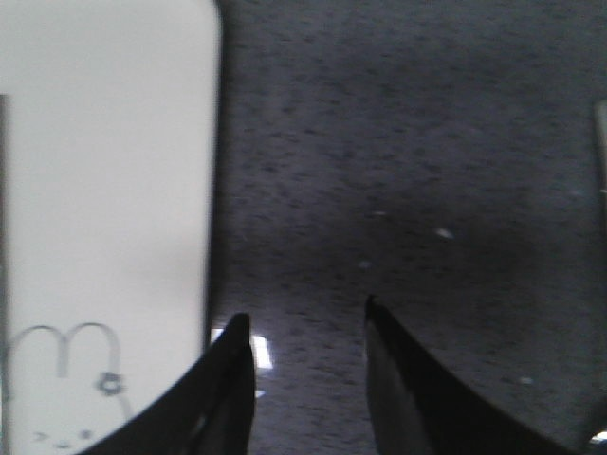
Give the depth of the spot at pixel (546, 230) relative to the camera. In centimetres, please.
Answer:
The spot at pixel (546, 230) sits about 21.3 centimetres away.
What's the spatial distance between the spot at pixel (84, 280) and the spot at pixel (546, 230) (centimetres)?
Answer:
I get 20.8 centimetres.
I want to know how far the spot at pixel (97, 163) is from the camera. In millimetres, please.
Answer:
Roughly 209 millimetres from the viewpoint.
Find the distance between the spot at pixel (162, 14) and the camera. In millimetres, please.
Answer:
It's roughly 211 millimetres from the lens.
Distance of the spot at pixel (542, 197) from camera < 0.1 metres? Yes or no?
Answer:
no
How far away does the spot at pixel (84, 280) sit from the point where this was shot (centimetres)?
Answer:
Roughly 20.8 centimetres from the viewpoint.
